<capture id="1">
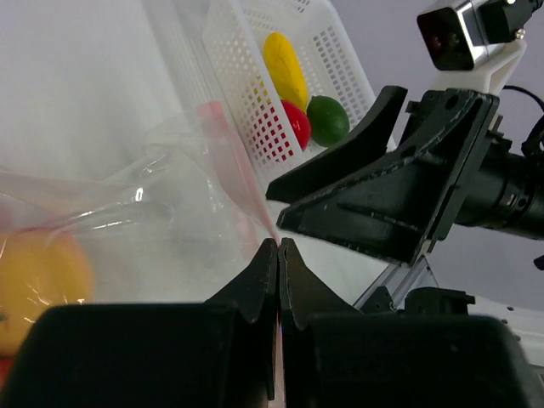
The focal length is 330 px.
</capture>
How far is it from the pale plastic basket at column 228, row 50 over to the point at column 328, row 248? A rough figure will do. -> 31 centimeters
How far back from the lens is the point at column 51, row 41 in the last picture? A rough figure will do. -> 31 centimeters
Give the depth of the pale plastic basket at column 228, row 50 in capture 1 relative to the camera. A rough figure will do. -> 40 centimeters
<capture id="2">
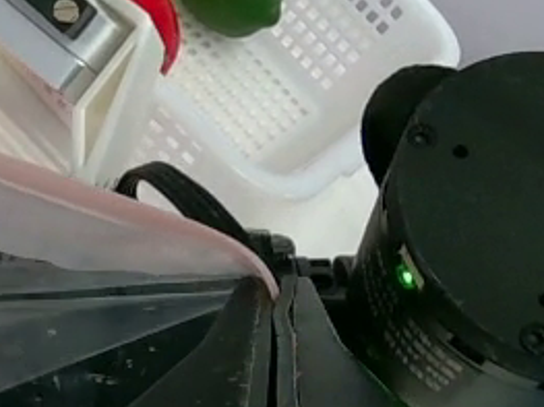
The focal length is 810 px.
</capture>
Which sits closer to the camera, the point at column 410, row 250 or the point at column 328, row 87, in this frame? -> the point at column 410, row 250
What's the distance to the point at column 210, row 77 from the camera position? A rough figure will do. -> 53 centimeters
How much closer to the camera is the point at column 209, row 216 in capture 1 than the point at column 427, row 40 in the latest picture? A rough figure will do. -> 16 centimeters
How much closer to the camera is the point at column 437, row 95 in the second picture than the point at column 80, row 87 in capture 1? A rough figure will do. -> 19 centimeters
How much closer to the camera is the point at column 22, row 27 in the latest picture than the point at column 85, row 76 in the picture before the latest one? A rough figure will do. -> 15 centimeters
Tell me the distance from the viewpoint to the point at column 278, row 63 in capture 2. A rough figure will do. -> 58 centimeters
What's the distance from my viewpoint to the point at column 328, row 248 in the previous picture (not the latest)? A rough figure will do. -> 51 centimeters
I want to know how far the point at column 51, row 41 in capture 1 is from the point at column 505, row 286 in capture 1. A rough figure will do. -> 81 centimeters
